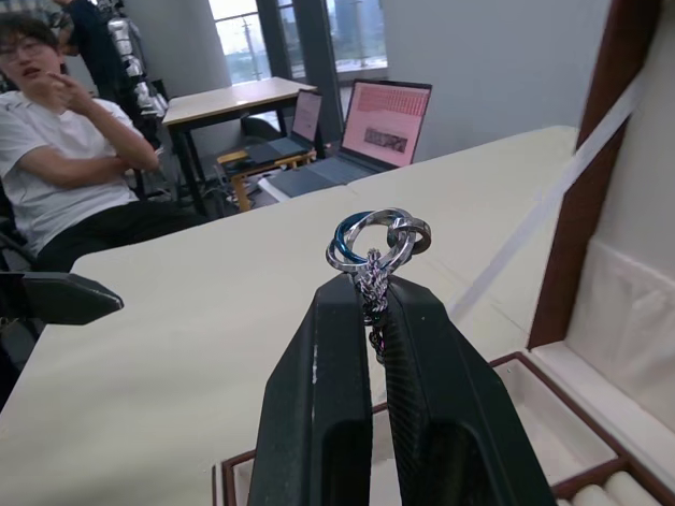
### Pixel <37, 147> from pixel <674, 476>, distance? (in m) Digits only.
1.491

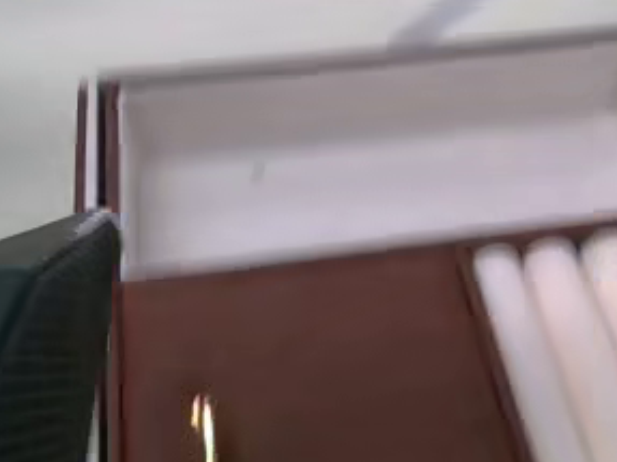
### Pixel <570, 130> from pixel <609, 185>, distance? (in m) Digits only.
0.021

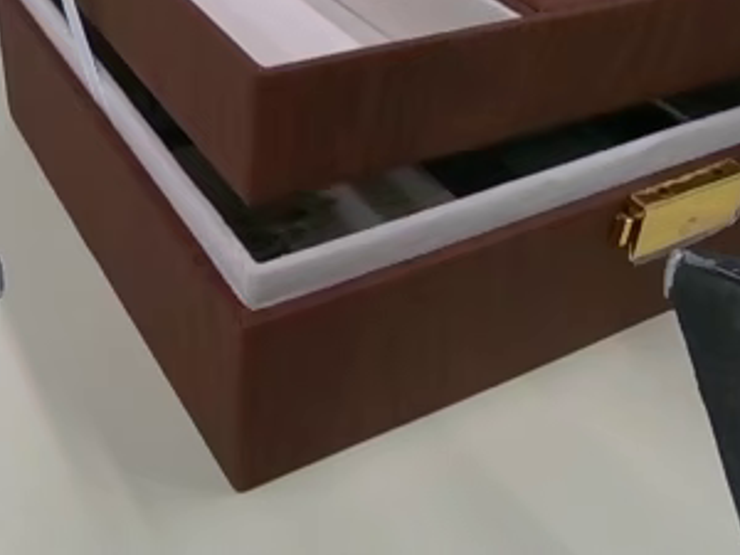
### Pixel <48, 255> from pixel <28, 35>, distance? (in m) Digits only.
0.061

